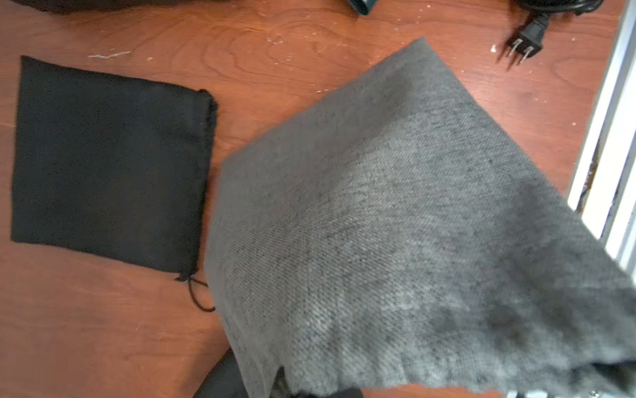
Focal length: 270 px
The distance between the lens and the spot at pixel <595, 248> is 9 cm.
The photo places the spot at pixel <38, 279> at a depth of 32 cm.
The distance from the camera to the spot at pixel <236, 46> is 31 cm.
Looking through the camera, the spot at pixel <123, 132> is about 30 cm away.
